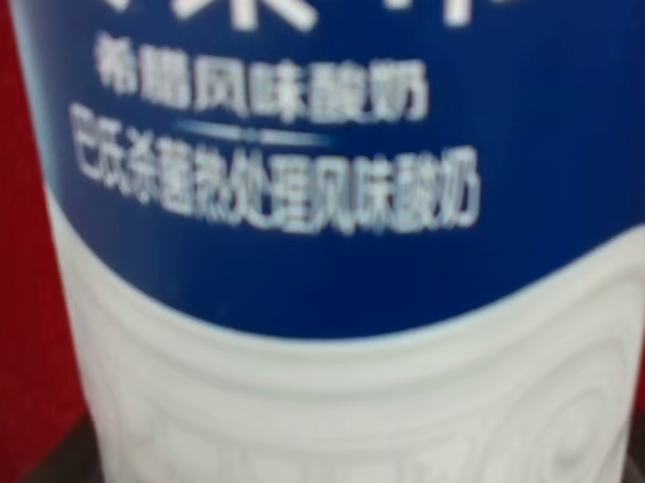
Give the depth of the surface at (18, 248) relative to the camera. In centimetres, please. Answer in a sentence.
From where the picture was taken, the surface at (18, 248) is about 38.6 cm away.
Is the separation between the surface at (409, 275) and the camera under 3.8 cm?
No
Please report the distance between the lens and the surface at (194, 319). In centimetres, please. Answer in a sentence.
From the lens, the surface at (194, 319) is about 6.4 cm away.
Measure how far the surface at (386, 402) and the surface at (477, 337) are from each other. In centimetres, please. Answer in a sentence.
From the surface at (386, 402) to the surface at (477, 337) it is 0.8 cm.
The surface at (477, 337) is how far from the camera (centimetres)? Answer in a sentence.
The distance between the lens and the surface at (477, 337) is 6.4 cm.
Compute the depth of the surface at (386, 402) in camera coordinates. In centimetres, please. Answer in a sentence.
In camera coordinates, the surface at (386, 402) has a depth of 6.4 cm.
